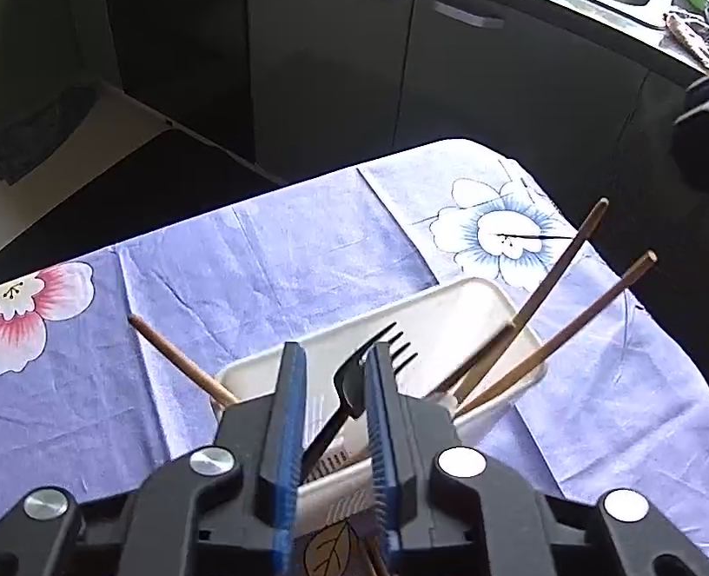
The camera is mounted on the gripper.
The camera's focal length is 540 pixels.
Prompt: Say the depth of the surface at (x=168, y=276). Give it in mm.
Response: 431

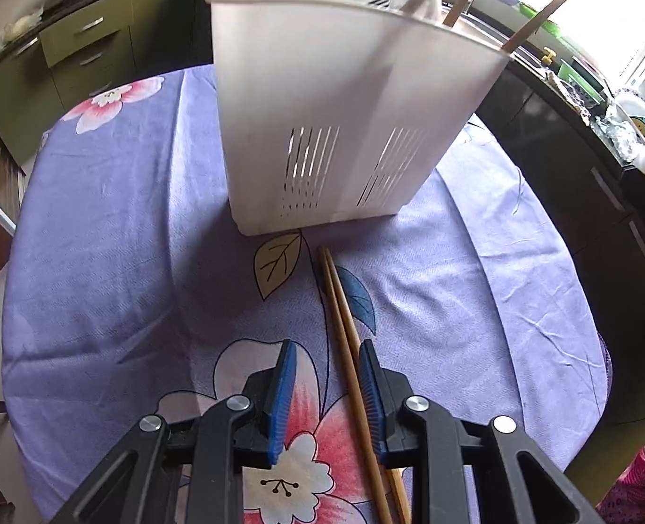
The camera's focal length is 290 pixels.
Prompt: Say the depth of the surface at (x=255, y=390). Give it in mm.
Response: 88

